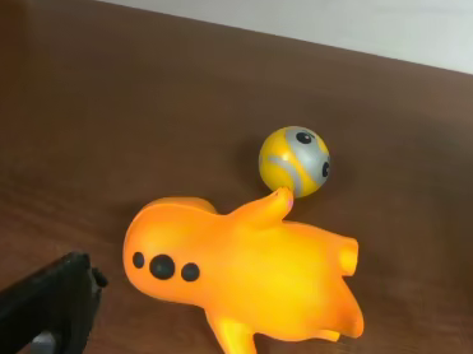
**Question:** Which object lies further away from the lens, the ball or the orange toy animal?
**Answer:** The ball.

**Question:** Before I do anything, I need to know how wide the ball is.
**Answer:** 54 mm.

